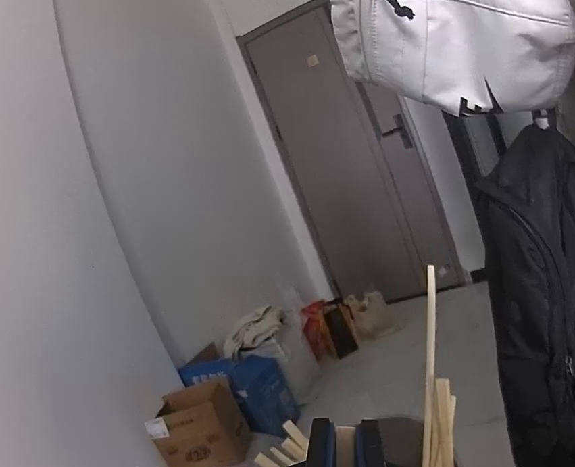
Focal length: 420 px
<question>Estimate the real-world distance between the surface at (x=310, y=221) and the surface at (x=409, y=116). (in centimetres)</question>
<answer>91 cm.</answer>
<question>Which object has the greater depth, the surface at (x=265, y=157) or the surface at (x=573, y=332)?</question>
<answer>The surface at (x=265, y=157).</answer>
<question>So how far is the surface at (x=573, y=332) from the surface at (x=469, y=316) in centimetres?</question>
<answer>166 cm.</answer>
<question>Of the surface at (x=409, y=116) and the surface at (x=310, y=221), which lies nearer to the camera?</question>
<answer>The surface at (x=409, y=116).</answer>
